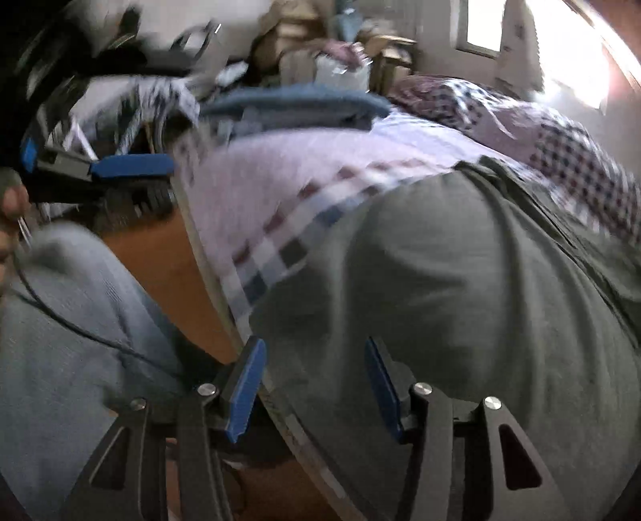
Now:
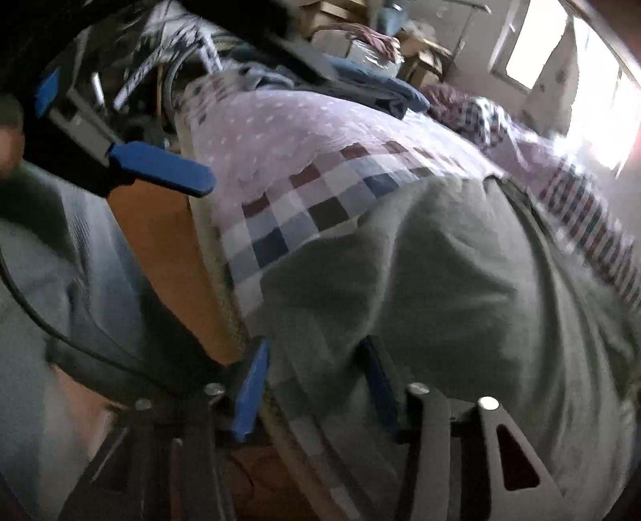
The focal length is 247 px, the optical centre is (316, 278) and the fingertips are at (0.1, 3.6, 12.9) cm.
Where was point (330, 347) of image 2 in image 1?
[304, 364]
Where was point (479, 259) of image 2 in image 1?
[425, 261]
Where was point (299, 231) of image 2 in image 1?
[273, 272]
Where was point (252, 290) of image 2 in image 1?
[245, 326]
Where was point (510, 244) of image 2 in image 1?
[467, 234]
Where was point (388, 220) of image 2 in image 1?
[331, 249]
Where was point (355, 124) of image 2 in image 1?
[312, 159]
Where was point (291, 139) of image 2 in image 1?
[260, 188]
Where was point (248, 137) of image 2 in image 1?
[228, 193]
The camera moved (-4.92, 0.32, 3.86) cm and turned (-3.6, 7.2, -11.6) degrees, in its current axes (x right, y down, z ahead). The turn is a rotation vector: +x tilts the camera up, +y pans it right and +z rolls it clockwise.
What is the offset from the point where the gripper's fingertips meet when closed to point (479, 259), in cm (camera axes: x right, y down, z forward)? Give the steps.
In image 1: (425, 261)
Lens distortion: too large to triangulate
Depth ~ 13.8 cm
Right of the camera ~ 10.9 cm
Down from the camera ~ -1.3 cm
Offset = (right, down, depth) - fingertips = (10.9, -1.3, 13.8) - (0.1, 3.6, 12.9) = (10.8, -4.9, 0.9) cm
Between the fingers? no
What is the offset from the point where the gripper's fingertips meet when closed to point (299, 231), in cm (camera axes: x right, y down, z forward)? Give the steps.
In image 1: (273, 272)
Lens distortion: small
Corrected for the turn = (273, 272) rotated by (3.6, -7.2, 11.6) degrees = (244, 244)
Shift in x = 244 - 299 = -55 px
Pixels from centre = 244 - 316 = -72 px
Depth = (focal length * move right - pixels from centre * move ahead) / shift = (247 * (-4.92) - (-72) * 3.86) / (-55) = (-1215.24 - (-277.92)) / (-55) = -937.32 / (-55) = 17.0 cm
Right of the camera = (x - centre x) * depth / focal length = (299 - 316) * 17.0 / 247 = -1.2 cm
Down from the camera = (y - centre y) * depth / focal length = (231 - 278) * 17.0 / 247 = -3.2 cm
Offset = (right, down, depth) - fingertips = (-1.2, -3.2, 17.0) - (0.1, 3.6, 12.9) = (-1.3, -6.8, 4.1) cm
Between the fingers? no
